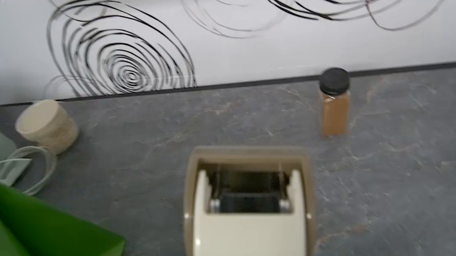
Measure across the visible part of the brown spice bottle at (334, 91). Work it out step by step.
True span: about 10.8 cm
Edges: (334, 68), (334, 135)
Span in pixels = 135 - 68 = 67 px
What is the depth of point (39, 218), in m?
0.307
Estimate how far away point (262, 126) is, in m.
0.520
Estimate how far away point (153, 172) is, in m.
0.505
